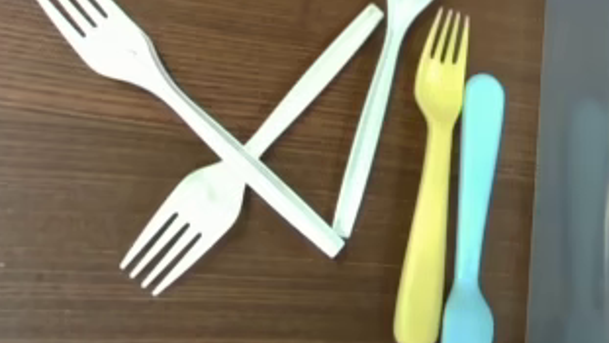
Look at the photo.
Query: Tell me the distance from the viewpoint to the point at (140, 220).
Options: 26.3 centimeters | 12.6 centimeters | 55.1 centimeters | 6.0 centimeters
Result: 26.3 centimeters
Query: Measure the straight-line distance from the forks at (429, 208) to the point at (310, 218).
Options: 2.0 centimeters | 9.6 centimeters | 5.7 centimeters | 3.4 centimeters
Result: 5.7 centimeters
Query: If I drew a straight line from the point at (140, 220) to the point at (492, 244), how long would it be?
Options: 16.3 centimeters | 5.3 centimeters | 9.3 centimeters
Result: 16.3 centimeters
Query: The point at (576, 16) is how far from the camera?
Options: 20.3 centimeters | 76.6 centimeters | 49.2 centimeters | 31.6 centimeters
Result: 31.6 centimeters
Query: Where along the depth axis is the forks at (429, 208), counting from the camera?
Options: 3.3 centimeters | 6.8 centimeters | 29.0 centimeters | 14.0 centimeters
Result: 29.0 centimeters
Query: the point at (192, 196) further from lens than the point at (492, 244)
Options: Yes | No
Result: No
Query: What's the distance to the point at (527, 104) from the camera position?
Options: 32.1 centimeters | 16.5 centimeters
Result: 32.1 centimeters
Query: How far from the camera would you say the point at (310, 218) is?
Options: 27.4 centimeters | 18.3 centimeters
Result: 27.4 centimeters
